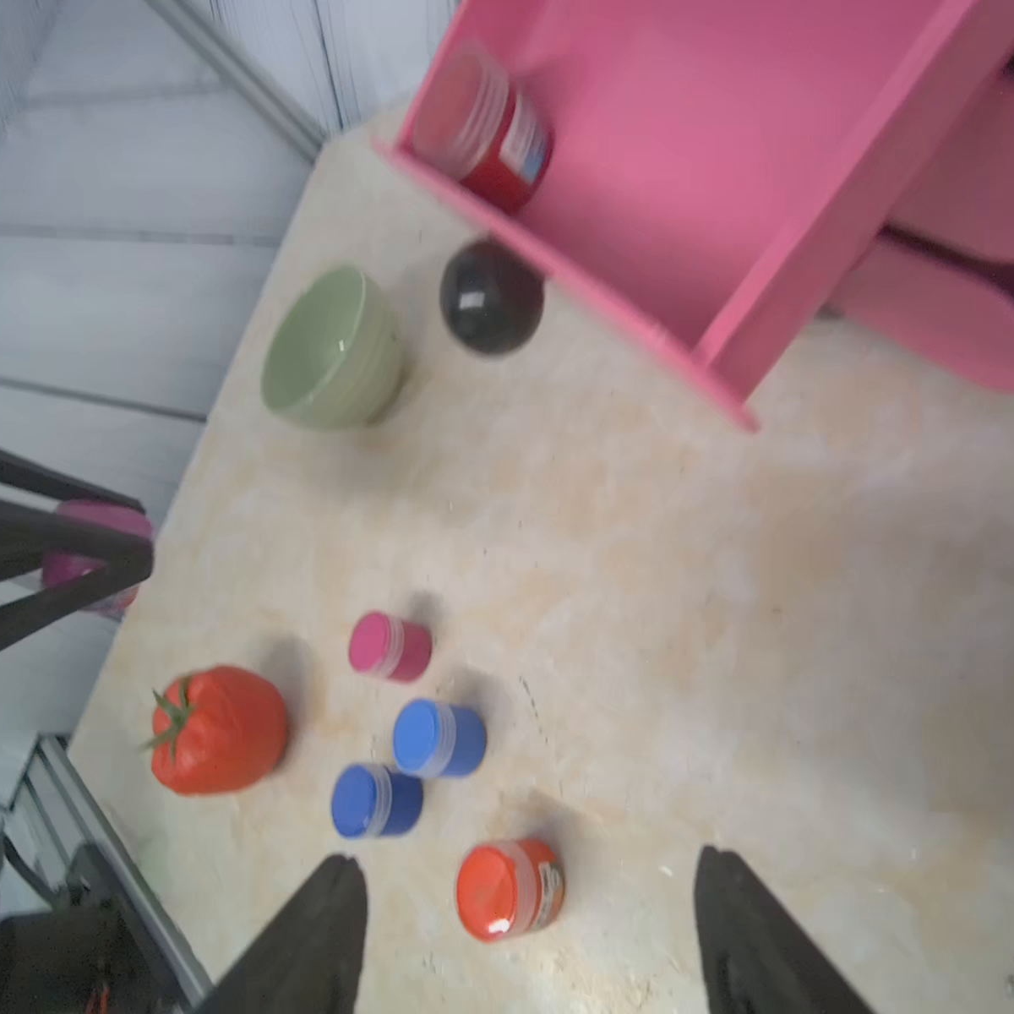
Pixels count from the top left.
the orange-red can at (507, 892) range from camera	211 mm
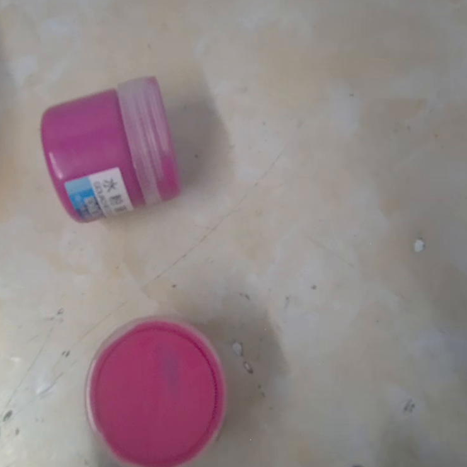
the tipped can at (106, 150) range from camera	112 mm
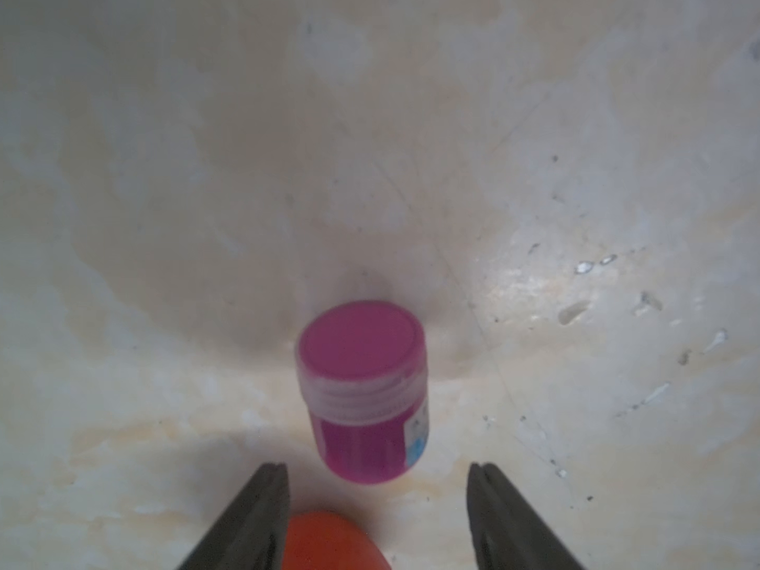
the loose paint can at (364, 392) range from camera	79 mm
